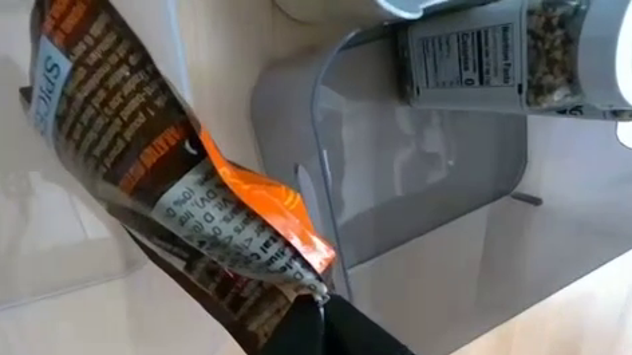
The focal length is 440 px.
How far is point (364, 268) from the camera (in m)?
0.263
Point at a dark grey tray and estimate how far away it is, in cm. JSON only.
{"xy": [423, 174], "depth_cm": 26.4}
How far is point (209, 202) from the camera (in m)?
0.088
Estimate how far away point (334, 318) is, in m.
0.089
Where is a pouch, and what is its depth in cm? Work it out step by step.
Position in the image: (143, 148)
Edge pixels: (32, 27), (295, 298)
Span in pixels = sqrt((295 - 32)^2 + (298 - 27)^2) = 378 px
True span: about 8.1 cm
Distance from the camera = focal length * true span / span in pixels = 440 * 8.1 / 378 = 9.4 cm
